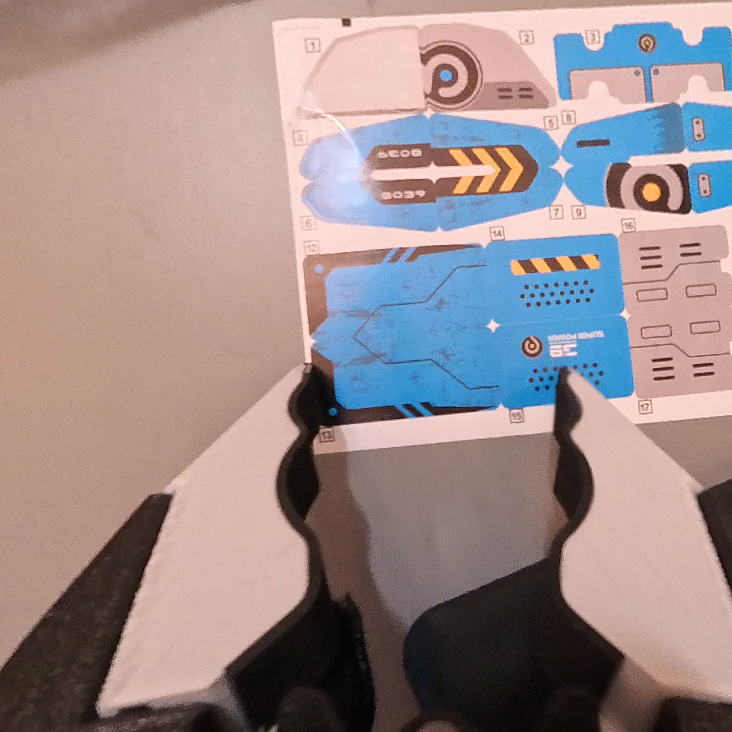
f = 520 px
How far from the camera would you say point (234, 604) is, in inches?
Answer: Point (234, 604) sits about 3 in away.
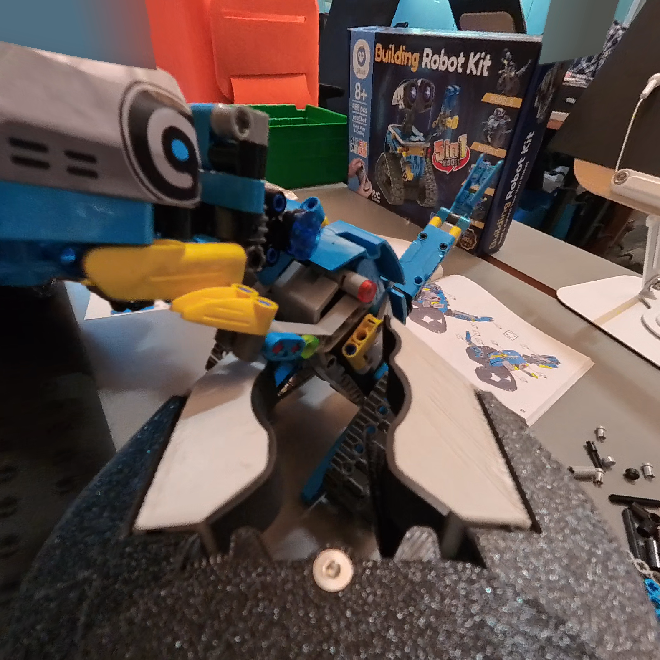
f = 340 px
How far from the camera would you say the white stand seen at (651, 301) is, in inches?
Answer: The white stand seen at (651, 301) sits about 16 in away.
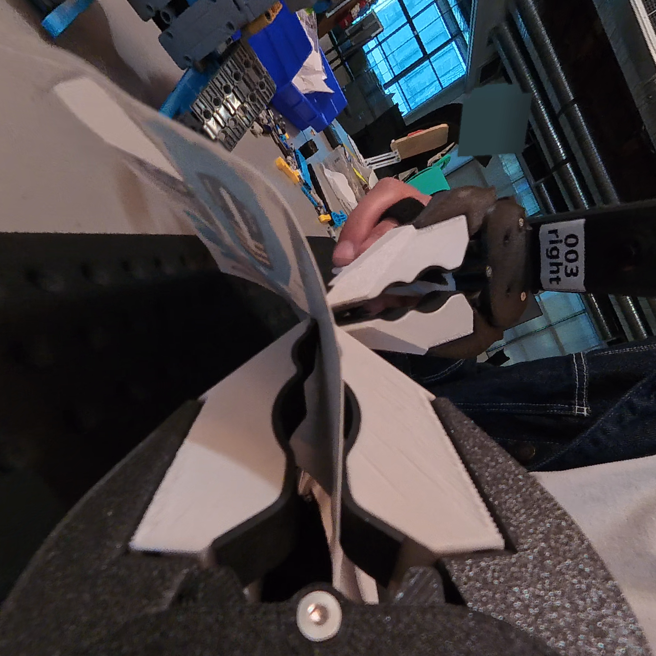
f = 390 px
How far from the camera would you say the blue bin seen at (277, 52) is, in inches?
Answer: The blue bin seen at (277, 52) sits about 25 in away.
